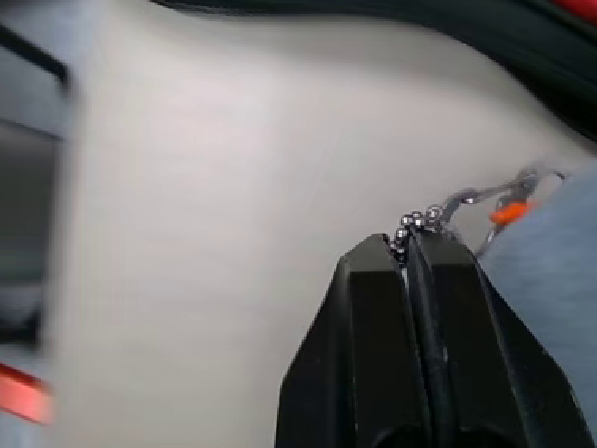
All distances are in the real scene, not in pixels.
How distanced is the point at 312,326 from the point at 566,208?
47mm

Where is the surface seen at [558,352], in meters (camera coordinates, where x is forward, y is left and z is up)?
(0.083, -0.035, -0.017)

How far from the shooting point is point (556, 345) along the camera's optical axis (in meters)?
0.08

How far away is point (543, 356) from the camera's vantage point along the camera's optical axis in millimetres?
71

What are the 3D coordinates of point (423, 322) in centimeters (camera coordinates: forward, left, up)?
(7.5, -1.5, -1.2)

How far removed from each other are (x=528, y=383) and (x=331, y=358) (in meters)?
0.02

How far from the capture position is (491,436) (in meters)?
0.06

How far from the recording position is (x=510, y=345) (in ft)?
0.24

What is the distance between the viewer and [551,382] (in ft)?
0.22

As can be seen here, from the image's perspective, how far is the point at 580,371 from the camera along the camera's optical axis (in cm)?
8.1

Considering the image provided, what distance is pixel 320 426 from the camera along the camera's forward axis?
64 mm

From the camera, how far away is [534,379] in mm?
68

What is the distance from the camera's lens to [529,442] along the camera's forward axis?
0.06 metres

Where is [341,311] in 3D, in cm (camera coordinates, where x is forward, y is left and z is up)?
(7.8, -0.5, -1.1)
